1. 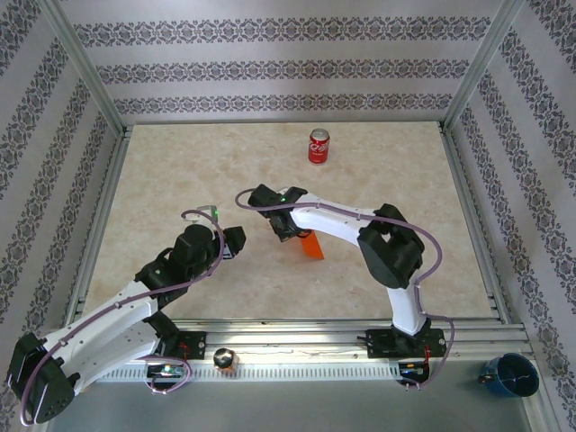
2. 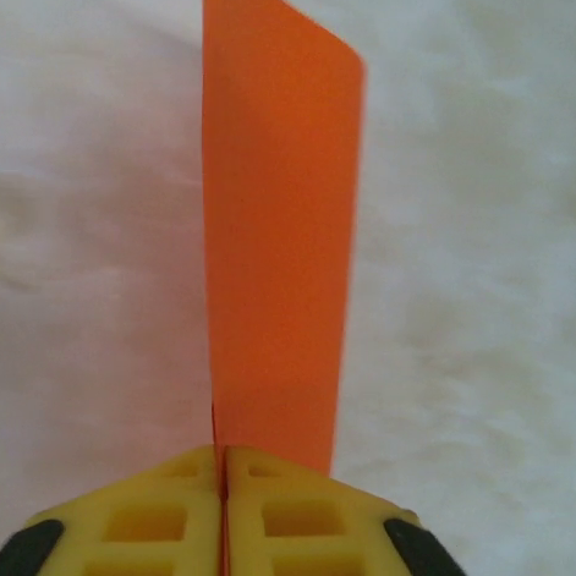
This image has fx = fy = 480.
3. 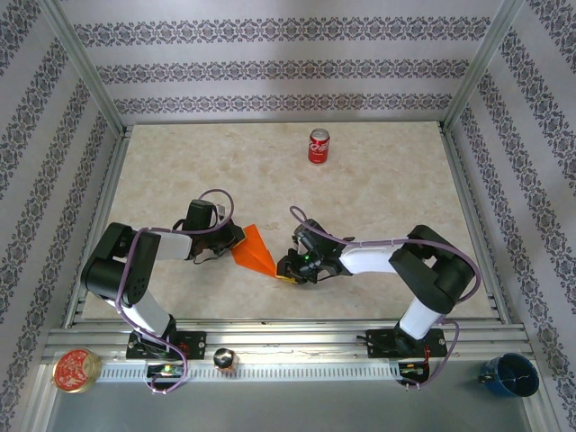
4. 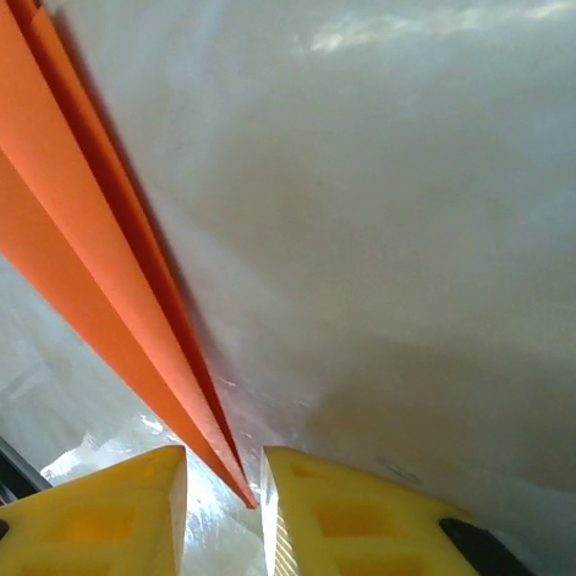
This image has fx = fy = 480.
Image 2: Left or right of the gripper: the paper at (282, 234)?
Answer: right
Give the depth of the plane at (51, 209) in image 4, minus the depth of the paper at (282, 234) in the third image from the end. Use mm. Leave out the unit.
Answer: -40
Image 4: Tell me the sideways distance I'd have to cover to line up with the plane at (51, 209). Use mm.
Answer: 39 to the left
